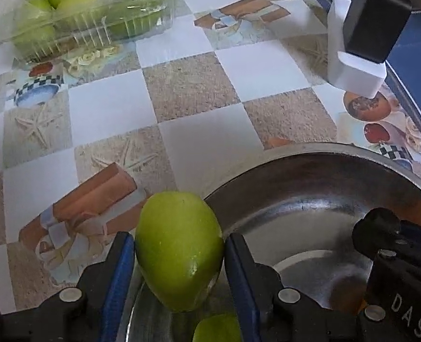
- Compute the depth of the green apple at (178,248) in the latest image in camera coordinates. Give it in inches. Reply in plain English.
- It's about 4.2 in away.
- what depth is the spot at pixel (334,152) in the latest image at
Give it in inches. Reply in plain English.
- Around 6.7 in.
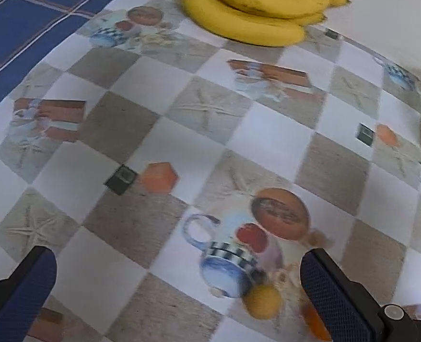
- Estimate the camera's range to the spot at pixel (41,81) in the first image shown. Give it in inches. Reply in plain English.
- Somewhere near 9.1 in.
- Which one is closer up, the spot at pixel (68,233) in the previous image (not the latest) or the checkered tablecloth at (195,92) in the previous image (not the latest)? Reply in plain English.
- The nearer one is the spot at pixel (68,233) in the previous image (not the latest).
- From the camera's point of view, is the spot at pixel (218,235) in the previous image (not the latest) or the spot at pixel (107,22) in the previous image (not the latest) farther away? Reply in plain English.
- The more distant is the spot at pixel (107,22) in the previous image (not the latest).
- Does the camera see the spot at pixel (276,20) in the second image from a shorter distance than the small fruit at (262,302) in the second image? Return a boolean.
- False
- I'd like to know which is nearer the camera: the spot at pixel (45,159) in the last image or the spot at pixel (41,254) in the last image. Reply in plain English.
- Closer: the spot at pixel (41,254) in the last image
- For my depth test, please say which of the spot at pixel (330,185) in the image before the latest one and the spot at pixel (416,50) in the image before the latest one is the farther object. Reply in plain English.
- That would be the spot at pixel (416,50) in the image before the latest one.
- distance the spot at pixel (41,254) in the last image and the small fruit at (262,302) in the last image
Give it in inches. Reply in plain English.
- Roughly 5.8 in in a straight line.
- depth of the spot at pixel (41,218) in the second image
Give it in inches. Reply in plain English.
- It's 8.5 in away.
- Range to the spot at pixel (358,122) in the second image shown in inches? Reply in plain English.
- I'd say 11.2 in.
